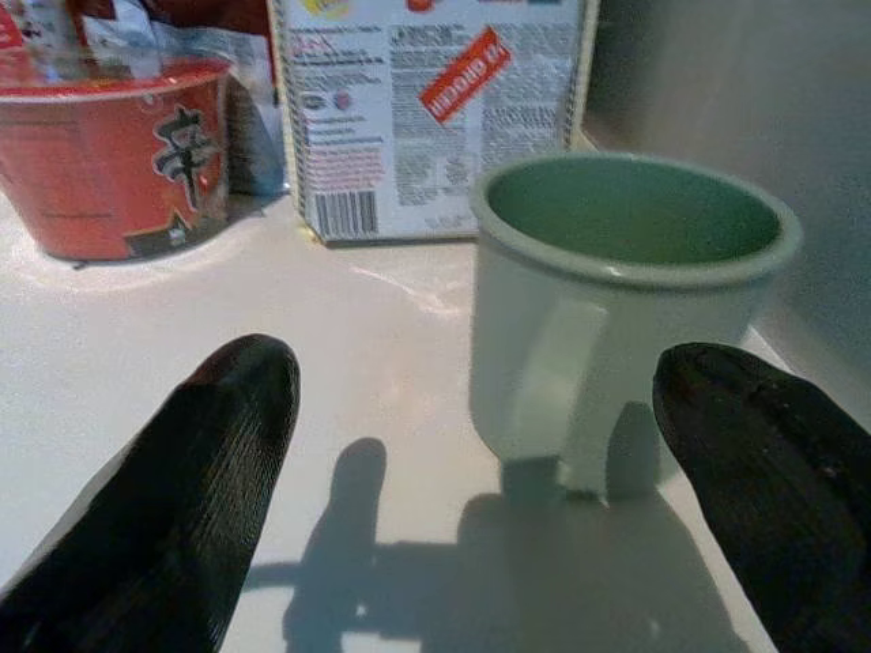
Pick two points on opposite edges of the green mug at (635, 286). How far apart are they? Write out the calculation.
Physical size ≈ 10.0 cm
Edges: (634, 494), (637, 157)
Size in the image = √((637 − 634)² + (494 − 157)²) = 337 px
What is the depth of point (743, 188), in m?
0.149
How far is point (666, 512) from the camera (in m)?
0.155
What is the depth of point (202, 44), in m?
0.314
